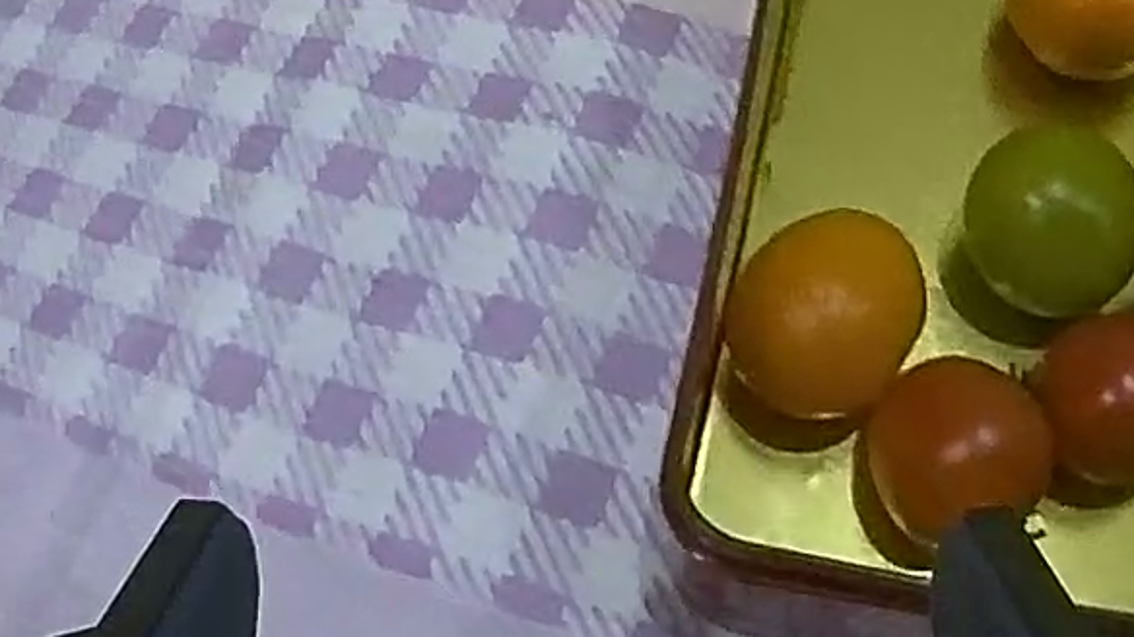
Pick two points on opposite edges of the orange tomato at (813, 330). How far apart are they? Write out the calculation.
Physical size ≈ 3.9 cm
Opposite edges: (772, 411), (874, 214)
Apparent size = √((874 − 772)² + (411 − 214)²) = 222 px
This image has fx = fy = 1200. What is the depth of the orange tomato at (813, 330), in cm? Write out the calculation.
Distance from the camera = focal length × physical size ÷ apparent size = 1200 × 3.9 ÷ 222 = 21.1 cm
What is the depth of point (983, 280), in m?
0.229
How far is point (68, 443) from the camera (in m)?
0.232
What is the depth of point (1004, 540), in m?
0.104
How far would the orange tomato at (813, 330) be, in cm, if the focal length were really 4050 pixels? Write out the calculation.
Distance from the camera = focal length × physical size ÷ apparent size = 4050 × 3.9 ÷ 222 = 71.1 cm
